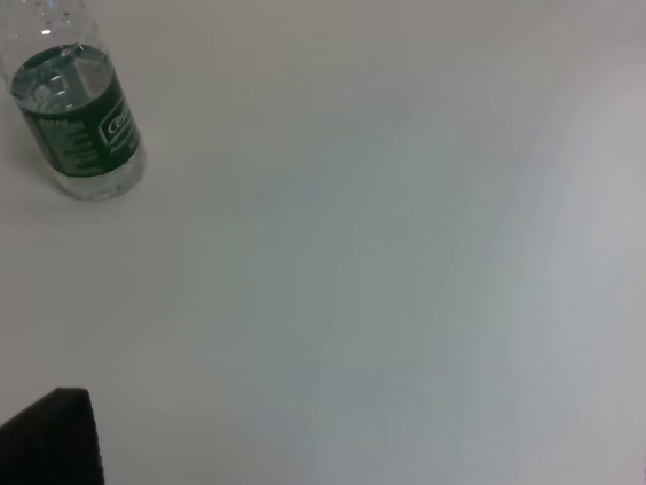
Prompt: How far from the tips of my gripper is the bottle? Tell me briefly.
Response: The distance separating the bottle from the fingertips is 33.4 centimetres.

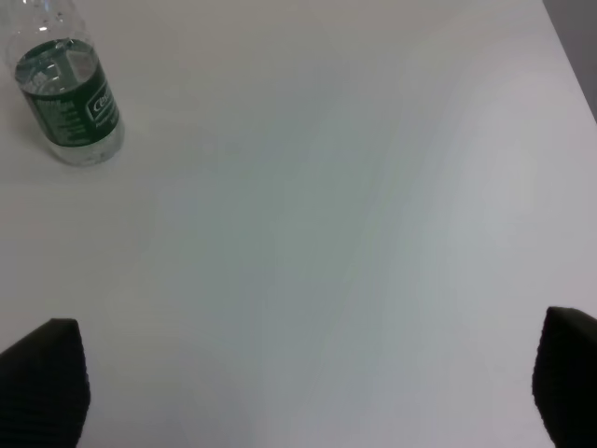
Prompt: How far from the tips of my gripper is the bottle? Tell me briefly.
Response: The distance separating the bottle from the fingertips is 33.4 centimetres.

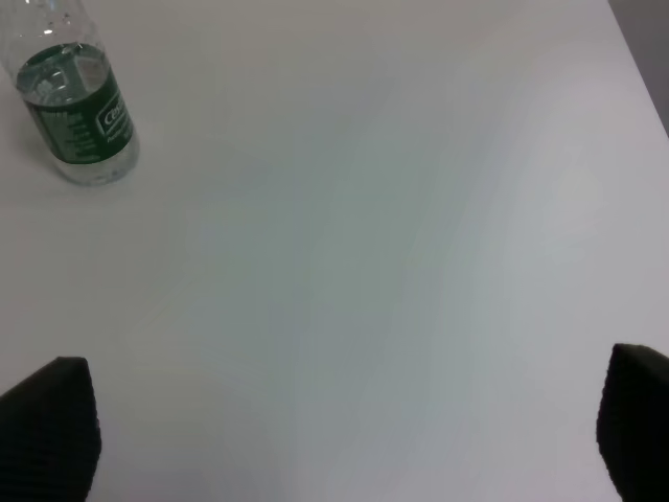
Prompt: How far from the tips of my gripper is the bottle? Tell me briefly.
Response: The distance separating the bottle from the fingertips is 33.4 centimetres.

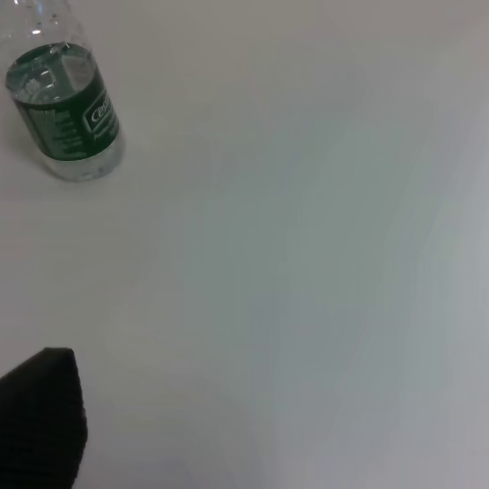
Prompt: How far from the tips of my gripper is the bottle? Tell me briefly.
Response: The distance separating the bottle from the fingertips is 33.4 centimetres.

